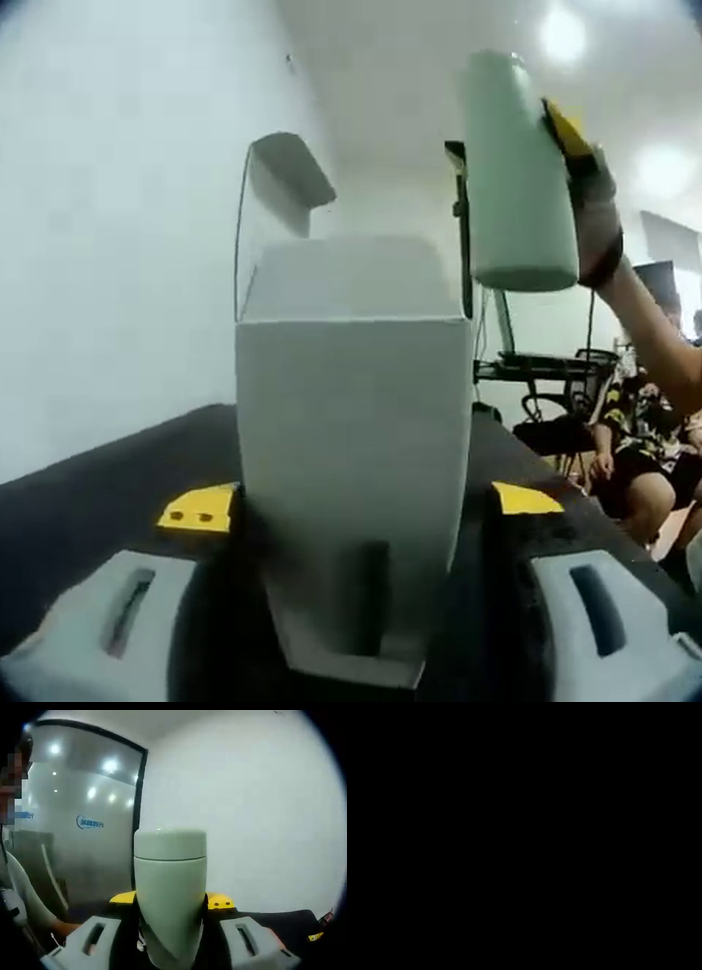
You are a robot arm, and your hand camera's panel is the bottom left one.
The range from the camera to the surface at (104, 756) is 72.3 centimetres.
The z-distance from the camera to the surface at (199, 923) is 8.0 centimetres.
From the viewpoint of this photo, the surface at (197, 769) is 68.9 centimetres away.
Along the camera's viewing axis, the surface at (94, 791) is 71.1 centimetres out.
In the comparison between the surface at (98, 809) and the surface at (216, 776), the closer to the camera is the surface at (216, 776).
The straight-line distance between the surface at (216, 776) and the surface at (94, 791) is 92.5 centimetres.
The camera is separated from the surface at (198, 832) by 7.2 centimetres.
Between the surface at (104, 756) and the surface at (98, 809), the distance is 55.3 centimetres.
